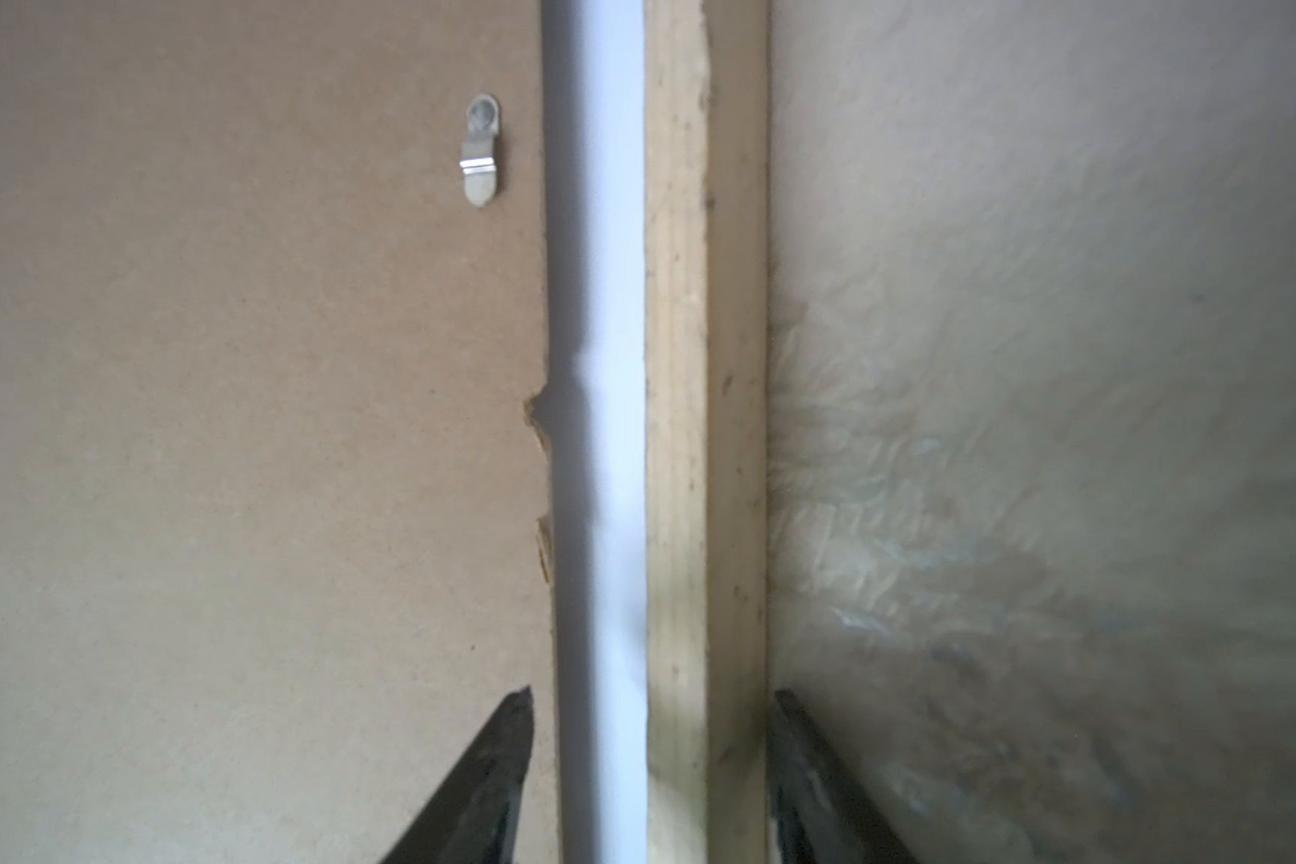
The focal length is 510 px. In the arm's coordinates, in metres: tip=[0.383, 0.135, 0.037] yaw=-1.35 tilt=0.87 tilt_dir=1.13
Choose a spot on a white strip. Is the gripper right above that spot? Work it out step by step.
White strip: at (600, 310)
Spot straight below the gripper: (645, 728)
Error right in the image ≈ -0.018 m
Error up in the image ≈ 0.078 m
Image right, in the arm's axes = (cos(yaw), sin(yaw)) = (cos(-1.35), sin(-1.35)) = (0.219, -0.976)
Image up, in the arm's axes = (-sin(yaw), cos(yaw)) = (0.976, 0.219)
Move = error right * image right + error up * image up = -0.018 * (0.219, -0.976) + 0.078 * (0.976, 0.219) = (0.072, 0.035) m
Goal = tip + move = (0.383, 0.135) + (0.072, 0.035) = (0.455, 0.170) m
Length of the move = sqrt(0.072^2 + 0.035^2) = 0.080 m
Lined up (within 0.02 m)? 0.080 >= 0.02, so no
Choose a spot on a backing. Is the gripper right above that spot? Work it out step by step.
Backing: at (252, 388)
Spot straight below the gripper: (645, 728)
Error right in the image ≈ -0.127 m
Error up in the image ≈ 0.068 m
Image right, in the arm's axes = (cos(yaw), sin(yaw)) = (cos(-1.35), sin(-1.35)) = (0.219, -0.976)
Image up, in the arm's axes = (-sin(yaw), cos(yaw)) = (0.976, 0.219)
Move = error right * image right + error up * image up = -0.127 * (0.219, -0.976) + 0.068 * (0.976, 0.219) = (0.039, 0.139) m
Goal = tip + move = (0.383, 0.135) + (0.039, 0.139) = (0.422, 0.274) m
Length of the move = sqrt(0.039^2 + 0.139^2) = 0.144 m
Lined up (within 0.02 m)? 0.144 >= 0.02, so no
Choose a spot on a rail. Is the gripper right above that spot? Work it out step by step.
Rail: at (704, 388)
Spot straight below the gripper: (645, 728)
Error right in the image ≈ 0.017 m
Error up in the image ≈ 0.058 m
Image right, in the arm's axes = (cos(yaw), sin(yaw)) = (cos(-1.35), sin(-1.35)) = (0.219, -0.976)
Image up, in the arm's axes = (-sin(yaw), cos(yaw)) = (0.976, 0.219)
Move = error right * image right + error up * image up = 0.017 * (0.219, -0.976) + 0.058 * (0.976, 0.219) = (0.060, -0.004) m
Goal = tip + move = (0.383, 0.135) + (0.060, -0.004) = (0.443, 0.131) m
Length of the move = sqrt(0.060^2 + (-0.004)^2) = 0.060 m
Lined up (within 0.02 m)? 0.060 >= 0.02, so no
